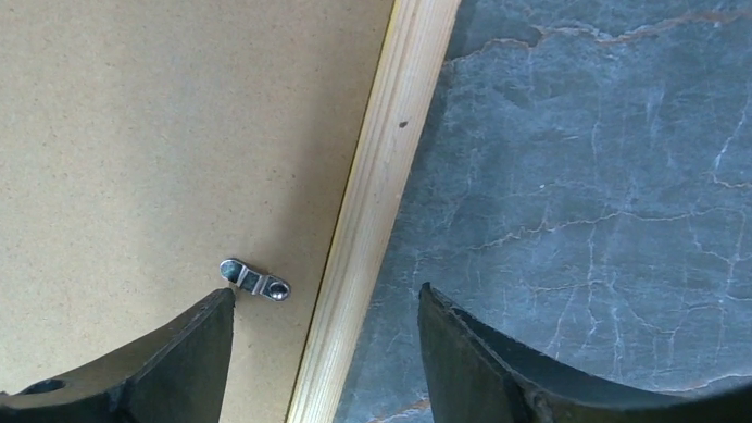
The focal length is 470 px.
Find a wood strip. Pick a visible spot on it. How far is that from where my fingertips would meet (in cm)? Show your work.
Where the fingertips would meet: at (325, 298), depth ≈ 15.0 cm
Wood strip: at (383, 189), depth ≈ 13.4 cm
Forward = object depth − fingertip depth = 13.4 − 15.0 = -1.6 cm
Right of the fingertips ≈ 1.7 cm
Down from the fingertips ≈ -3.3 cm
Distance = √(forward² + right² + down²) = √((-1.6)² + 1.7² + (-3.3)²) = 4.0 cm
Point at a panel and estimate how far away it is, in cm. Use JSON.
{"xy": [89, 145], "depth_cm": 14.5}
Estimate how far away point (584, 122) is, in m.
0.140
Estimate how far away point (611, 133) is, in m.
0.141
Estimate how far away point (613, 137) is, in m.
0.142
